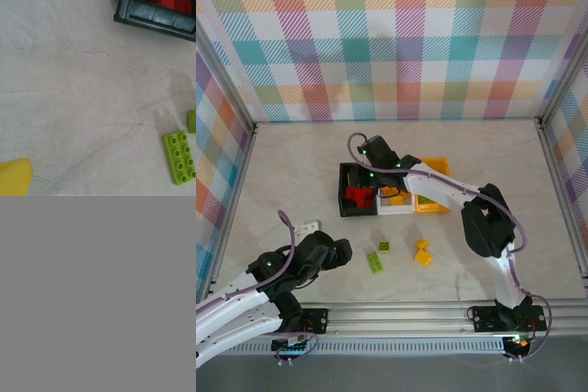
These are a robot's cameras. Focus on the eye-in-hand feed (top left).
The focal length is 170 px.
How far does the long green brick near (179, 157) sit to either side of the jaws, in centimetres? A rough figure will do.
8 cm right
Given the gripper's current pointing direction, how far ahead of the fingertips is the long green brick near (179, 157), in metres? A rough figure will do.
around 0.09 m
